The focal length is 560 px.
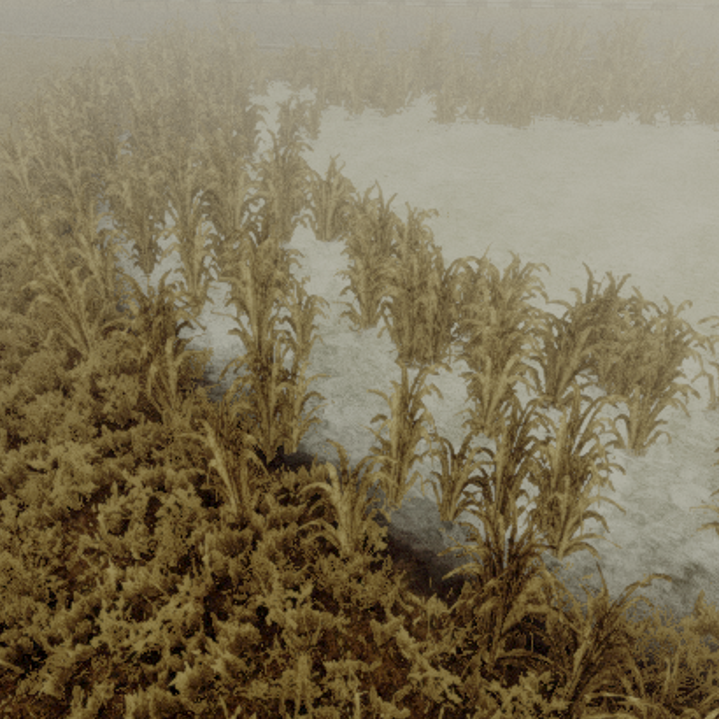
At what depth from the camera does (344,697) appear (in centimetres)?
452

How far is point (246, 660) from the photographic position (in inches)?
193

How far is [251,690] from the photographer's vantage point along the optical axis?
475cm

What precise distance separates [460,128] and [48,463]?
48.2 ft

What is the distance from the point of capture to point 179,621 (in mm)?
4722

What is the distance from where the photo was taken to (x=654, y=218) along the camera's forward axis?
11.8 metres

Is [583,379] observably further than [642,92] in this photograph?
No

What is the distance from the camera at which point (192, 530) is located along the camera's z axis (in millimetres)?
5710

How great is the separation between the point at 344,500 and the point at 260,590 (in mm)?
1117

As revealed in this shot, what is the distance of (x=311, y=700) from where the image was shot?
14.0 ft

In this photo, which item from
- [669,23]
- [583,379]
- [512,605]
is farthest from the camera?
[669,23]

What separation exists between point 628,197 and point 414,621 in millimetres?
11159

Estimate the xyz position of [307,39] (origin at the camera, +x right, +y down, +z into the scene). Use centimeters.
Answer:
(-221, -1369, 2260)

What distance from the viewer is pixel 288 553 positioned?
555 centimetres

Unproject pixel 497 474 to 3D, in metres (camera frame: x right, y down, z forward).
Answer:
(1.24, 1.01, 5.22)

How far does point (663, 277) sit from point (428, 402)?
18.4 feet

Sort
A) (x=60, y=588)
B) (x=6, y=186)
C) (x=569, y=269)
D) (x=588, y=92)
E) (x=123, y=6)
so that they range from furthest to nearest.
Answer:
(x=123, y=6) → (x=588, y=92) → (x=6, y=186) → (x=569, y=269) → (x=60, y=588)

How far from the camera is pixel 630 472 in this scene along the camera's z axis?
21.4ft

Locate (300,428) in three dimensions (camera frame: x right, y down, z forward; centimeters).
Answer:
(-61, 68, 587)

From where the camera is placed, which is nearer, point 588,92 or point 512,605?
point 512,605

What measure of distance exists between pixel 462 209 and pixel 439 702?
390 inches

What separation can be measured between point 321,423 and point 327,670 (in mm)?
2857

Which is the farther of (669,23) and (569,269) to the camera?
(669,23)
